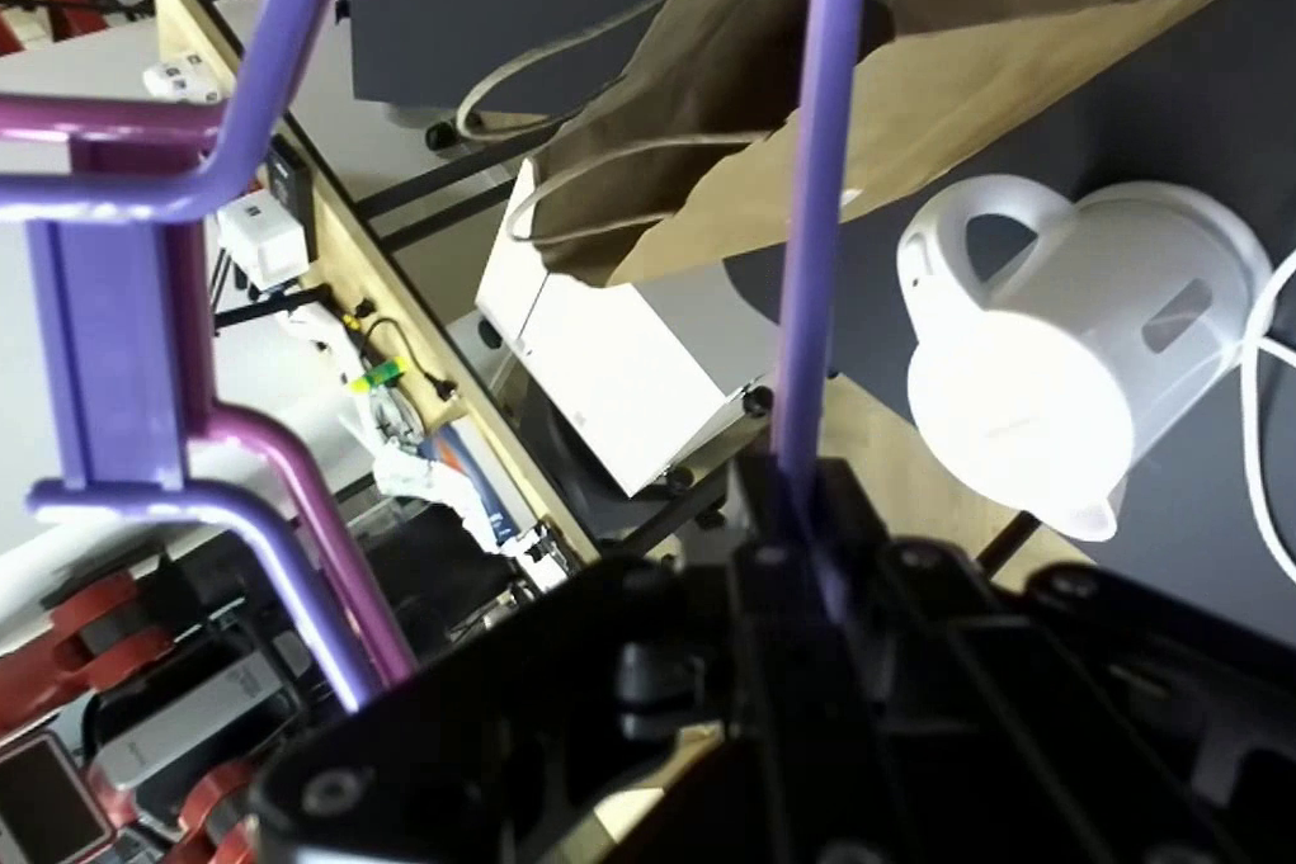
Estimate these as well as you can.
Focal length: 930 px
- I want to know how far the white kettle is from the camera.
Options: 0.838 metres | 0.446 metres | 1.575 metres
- 0.446 metres
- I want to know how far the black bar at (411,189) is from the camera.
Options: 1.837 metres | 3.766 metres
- 1.837 metres
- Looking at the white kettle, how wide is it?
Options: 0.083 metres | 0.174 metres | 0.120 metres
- 0.174 metres
